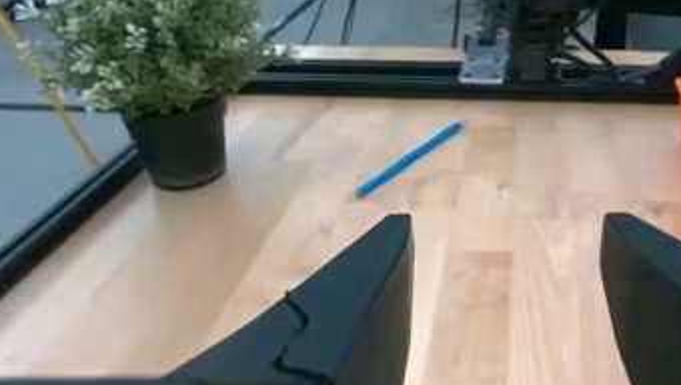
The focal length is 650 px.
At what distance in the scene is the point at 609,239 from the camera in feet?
0.315

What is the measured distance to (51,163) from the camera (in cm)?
263.5

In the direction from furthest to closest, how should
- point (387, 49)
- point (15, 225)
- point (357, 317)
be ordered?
point (15, 225)
point (387, 49)
point (357, 317)

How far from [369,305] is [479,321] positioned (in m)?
0.357

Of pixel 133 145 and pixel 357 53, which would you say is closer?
pixel 133 145

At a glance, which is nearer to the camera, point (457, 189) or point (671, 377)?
point (671, 377)

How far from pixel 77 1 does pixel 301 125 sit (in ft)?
0.842

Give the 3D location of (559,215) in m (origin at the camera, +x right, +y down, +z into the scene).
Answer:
(0.176, 0.019, 0.504)

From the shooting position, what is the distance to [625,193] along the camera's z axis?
51.9 cm

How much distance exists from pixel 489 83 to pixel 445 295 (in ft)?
1.136

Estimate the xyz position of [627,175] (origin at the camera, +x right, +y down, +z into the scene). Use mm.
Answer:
(255, -14, 544)

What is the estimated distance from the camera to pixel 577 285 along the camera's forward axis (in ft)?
1.413

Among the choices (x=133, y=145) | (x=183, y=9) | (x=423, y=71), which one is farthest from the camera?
(x=423, y=71)

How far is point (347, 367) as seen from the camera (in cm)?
6.7

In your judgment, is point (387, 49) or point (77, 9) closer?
point (77, 9)

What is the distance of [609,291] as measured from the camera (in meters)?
0.097

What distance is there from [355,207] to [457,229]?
0.091 m

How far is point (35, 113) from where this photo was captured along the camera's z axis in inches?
122.01

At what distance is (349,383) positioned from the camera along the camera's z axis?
0.068 m

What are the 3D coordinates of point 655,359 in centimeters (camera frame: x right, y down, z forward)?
(4.1, 2.2, 8.1)

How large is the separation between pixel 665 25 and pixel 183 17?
2.480 feet

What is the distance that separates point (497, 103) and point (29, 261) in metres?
0.462

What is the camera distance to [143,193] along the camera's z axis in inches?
23.94
